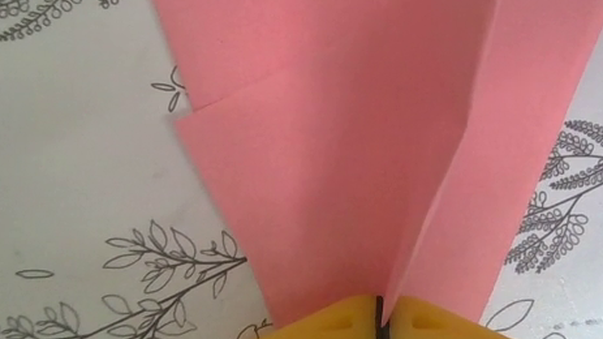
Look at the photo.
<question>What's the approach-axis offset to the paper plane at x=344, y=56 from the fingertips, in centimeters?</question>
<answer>2.8 centimeters</answer>
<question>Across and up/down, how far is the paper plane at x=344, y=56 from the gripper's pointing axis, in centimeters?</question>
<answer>left by 0.8 centimeters, then up by 4.2 centimeters</answer>
